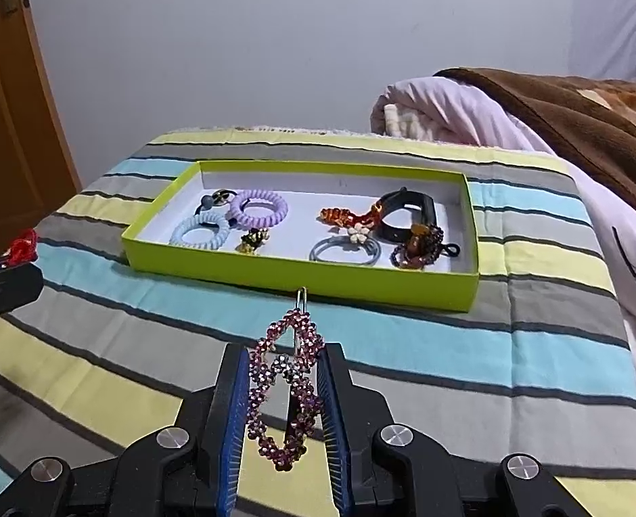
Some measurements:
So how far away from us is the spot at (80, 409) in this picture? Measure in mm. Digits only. 223
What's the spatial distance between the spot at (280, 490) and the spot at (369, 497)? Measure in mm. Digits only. 147
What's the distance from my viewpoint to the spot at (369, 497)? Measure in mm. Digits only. 65
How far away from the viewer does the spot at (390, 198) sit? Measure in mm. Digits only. 368
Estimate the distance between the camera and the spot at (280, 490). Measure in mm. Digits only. 187
